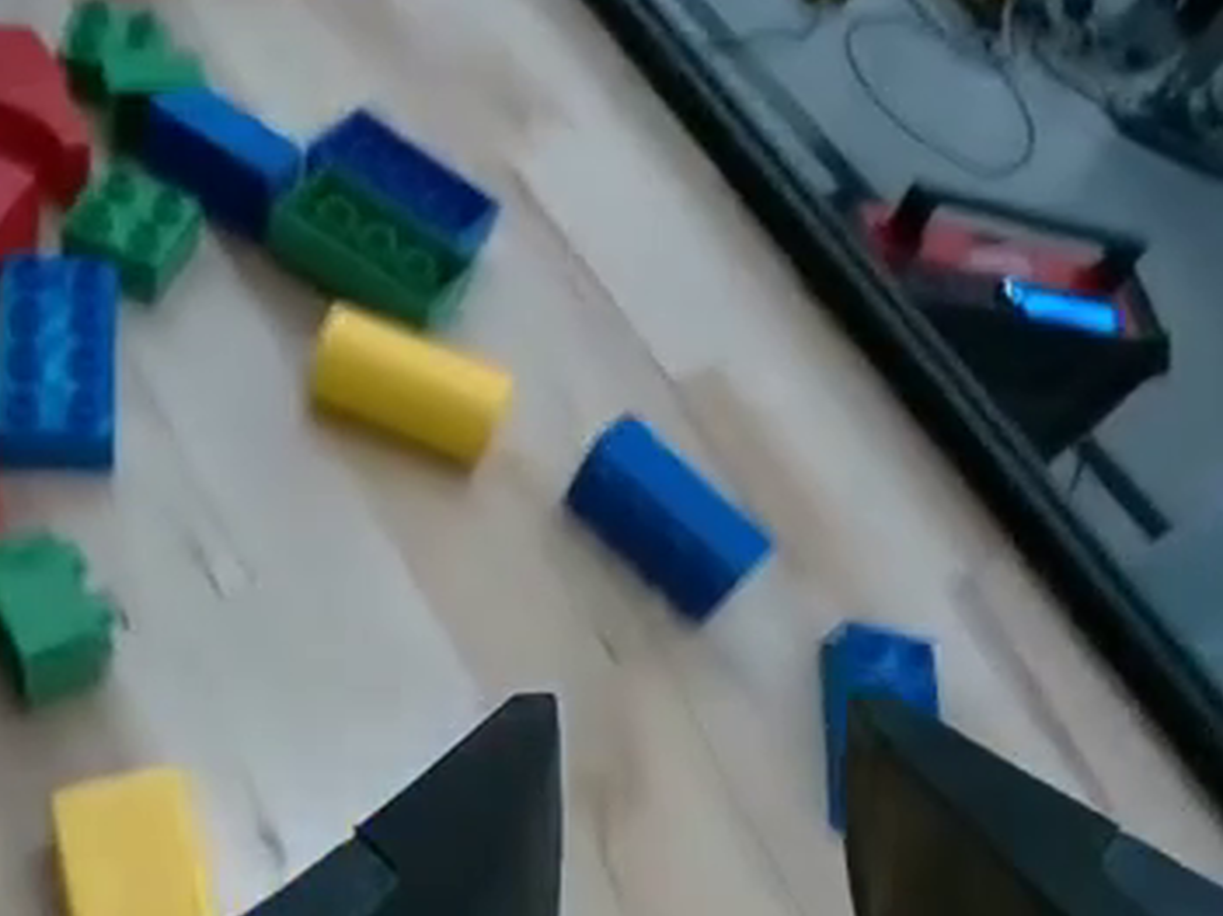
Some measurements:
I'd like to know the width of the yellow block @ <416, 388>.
approximately 0.031m
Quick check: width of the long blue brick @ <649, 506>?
approximately 0.037m
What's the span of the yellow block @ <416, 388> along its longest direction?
approximately 0.058m
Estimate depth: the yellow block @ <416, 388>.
approximately 0.352m
